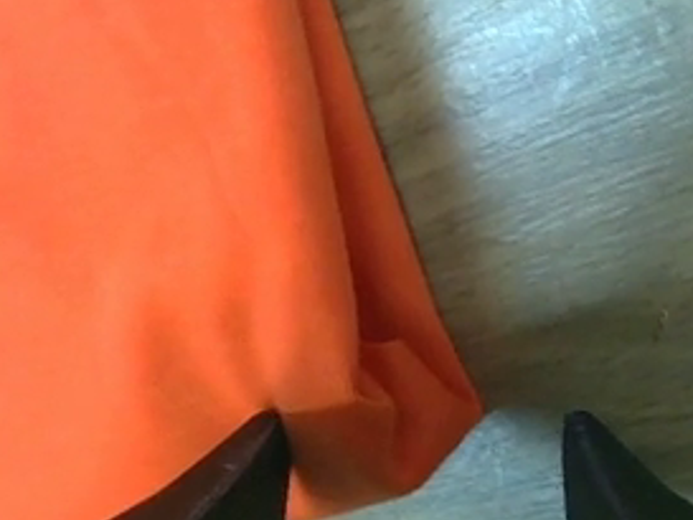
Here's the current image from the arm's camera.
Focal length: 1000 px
Q: nearer the camera? the spot at (x=460, y=465) or the spot at (x=547, y=62)
A: spot at (x=547, y=62)
Q: Report the depth value at the spot at (x=435, y=399). In metres, please.
A: 0.149
Q: Estimate how far from the lens the spot at (x=8, y=199) is. In metres, please.
A: 0.177
Q: The spot at (x=409, y=186) is how far from the camera? In metres, please.
A: 0.151
Q: Estimate the distance from the camera to the spot at (x=153, y=128). In metres, please.
A: 0.159
Q: I'm checking: the spot at (x=74, y=348) further than 0.24 metres from the camera? Yes or no?
A: No
Q: Let me check the distance from the spot at (x=435, y=399) to the spot at (x=409, y=186). In metres, please.
A: 0.032
